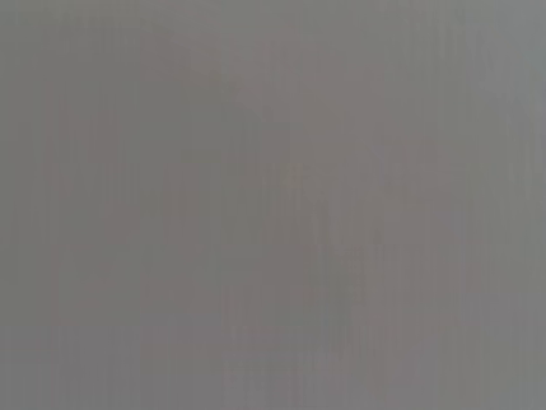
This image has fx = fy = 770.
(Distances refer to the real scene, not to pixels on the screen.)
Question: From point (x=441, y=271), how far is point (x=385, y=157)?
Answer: 0.051 meters.

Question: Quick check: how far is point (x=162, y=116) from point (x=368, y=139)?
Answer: 0.081 meters.

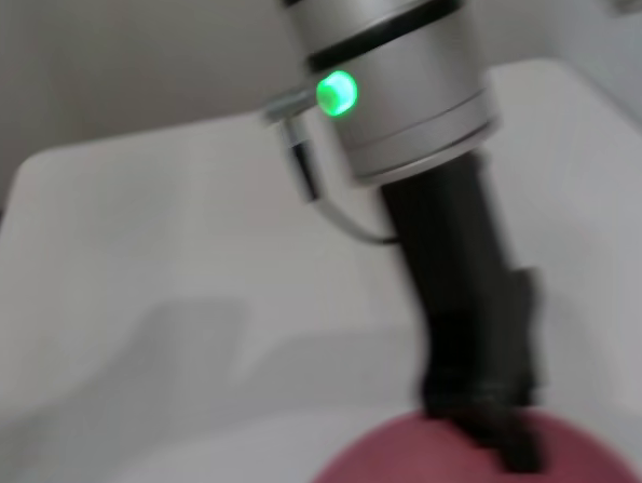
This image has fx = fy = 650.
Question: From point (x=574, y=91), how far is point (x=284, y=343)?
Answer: 0.424 meters.

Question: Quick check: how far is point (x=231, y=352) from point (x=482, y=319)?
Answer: 0.232 meters.

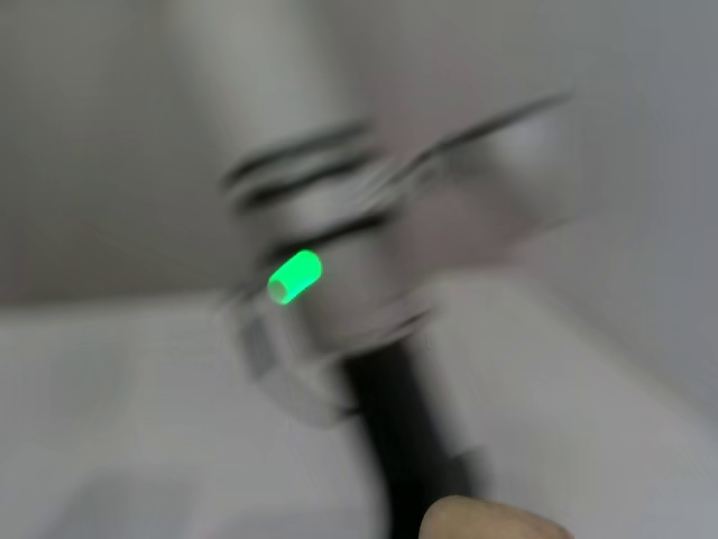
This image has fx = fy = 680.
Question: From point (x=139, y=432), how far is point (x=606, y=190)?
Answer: 0.435 meters.

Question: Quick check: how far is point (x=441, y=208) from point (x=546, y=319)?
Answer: 0.211 meters.

